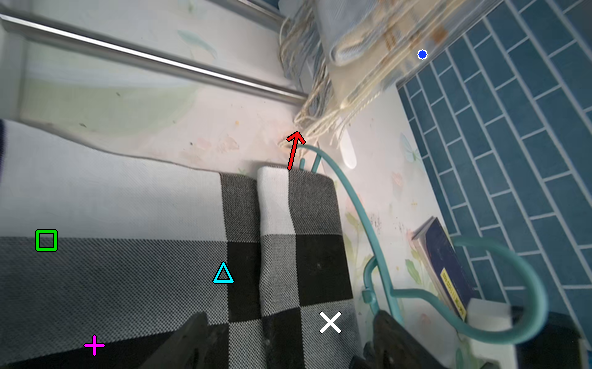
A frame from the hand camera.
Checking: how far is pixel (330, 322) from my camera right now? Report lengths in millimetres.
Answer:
232
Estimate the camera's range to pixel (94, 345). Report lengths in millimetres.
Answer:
145
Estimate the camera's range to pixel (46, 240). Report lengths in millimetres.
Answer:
147
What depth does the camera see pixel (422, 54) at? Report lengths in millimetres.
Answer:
197
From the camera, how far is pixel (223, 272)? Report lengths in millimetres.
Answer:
207
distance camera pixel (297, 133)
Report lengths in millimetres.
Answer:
346
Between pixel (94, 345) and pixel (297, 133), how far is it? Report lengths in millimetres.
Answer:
318
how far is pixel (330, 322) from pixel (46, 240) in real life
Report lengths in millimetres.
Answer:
257
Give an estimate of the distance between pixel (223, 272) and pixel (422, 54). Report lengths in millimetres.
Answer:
276
